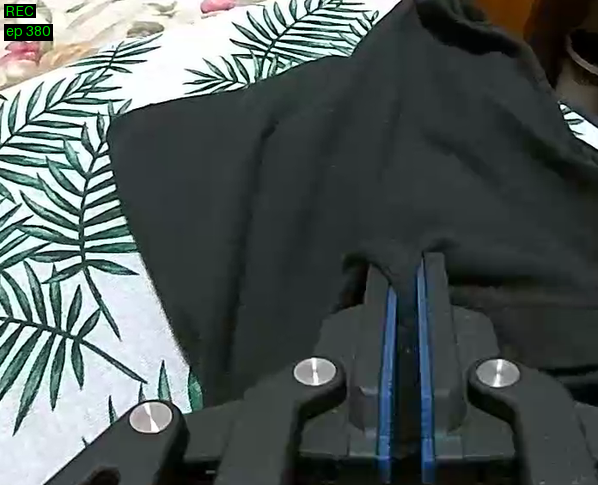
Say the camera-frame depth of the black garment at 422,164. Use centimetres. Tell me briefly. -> 23.6 centimetres, roughly.
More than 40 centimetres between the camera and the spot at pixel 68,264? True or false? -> false
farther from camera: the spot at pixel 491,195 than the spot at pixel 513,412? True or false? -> true
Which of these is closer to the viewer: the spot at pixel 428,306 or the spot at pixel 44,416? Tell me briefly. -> Looks like the spot at pixel 428,306.
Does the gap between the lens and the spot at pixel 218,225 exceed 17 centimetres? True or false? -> true
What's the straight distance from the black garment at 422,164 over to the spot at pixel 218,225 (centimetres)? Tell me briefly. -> Around 9.5 centimetres.
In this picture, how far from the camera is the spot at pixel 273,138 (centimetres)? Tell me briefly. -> Looks like 24.6 centimetres.
